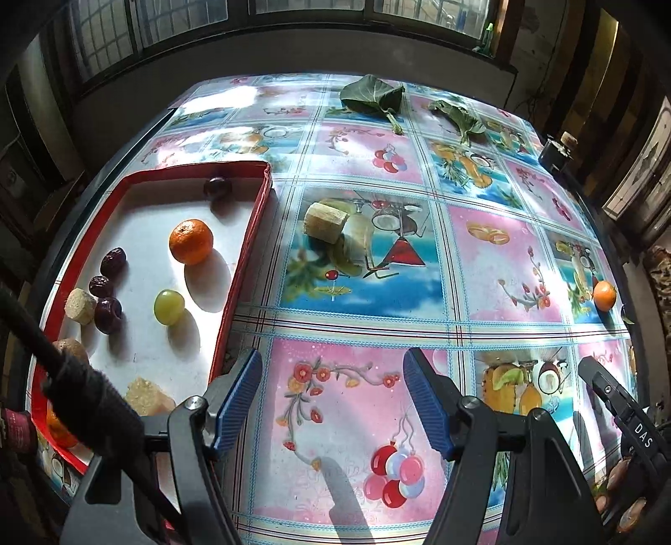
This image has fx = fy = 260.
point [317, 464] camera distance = 12.9 centimeters
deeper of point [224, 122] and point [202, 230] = point [224, 122]
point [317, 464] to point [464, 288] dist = 17.1 centimeters
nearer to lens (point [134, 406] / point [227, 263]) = point [134, 406]
